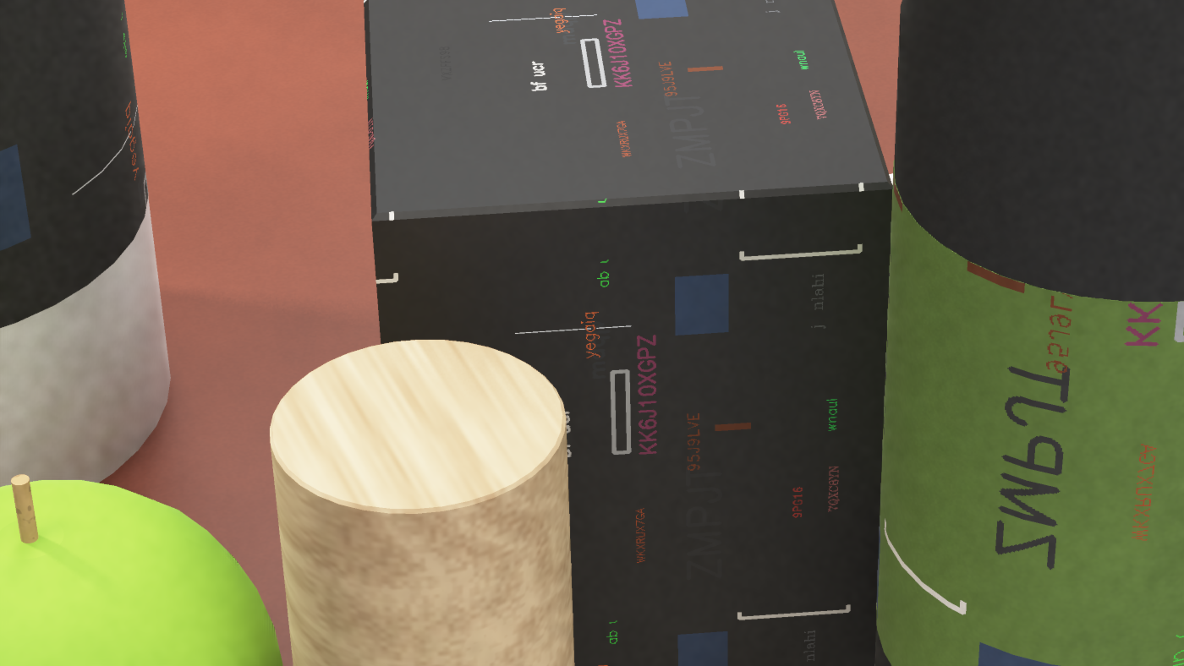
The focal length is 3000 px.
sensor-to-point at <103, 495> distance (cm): 43.2
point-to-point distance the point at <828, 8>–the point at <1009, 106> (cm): 11.2
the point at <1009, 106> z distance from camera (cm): 35.8
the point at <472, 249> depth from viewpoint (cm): 42.3
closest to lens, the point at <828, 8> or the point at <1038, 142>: point at <1038, 142>
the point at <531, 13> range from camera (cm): 46.7
